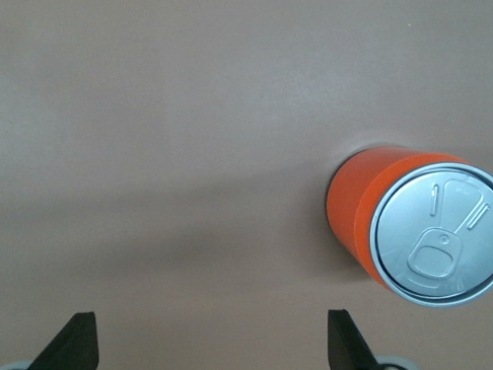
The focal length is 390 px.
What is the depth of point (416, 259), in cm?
43.8
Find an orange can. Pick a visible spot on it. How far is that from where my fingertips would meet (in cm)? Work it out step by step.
Where the fingertips would meet: at (213, 316), depth ≈ 16.4 cm
Orange can: at (429, 222), depth ≈ 43.2 cm
Ahead = object depth - fingertip depth = 43.2 - 16.4 = 26.8 cm
Right of the fingertips ≈ 22.2 cm
Down from the fingertips ≈ -0.6 cm
Total distance = sqrt(ahead^2 + right^2 + down^2) = sqrt(26.8^2 + 22.2^2 + (-0.6)^2) = 34.8 cm
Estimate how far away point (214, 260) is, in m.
0.654
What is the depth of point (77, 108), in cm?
63.1
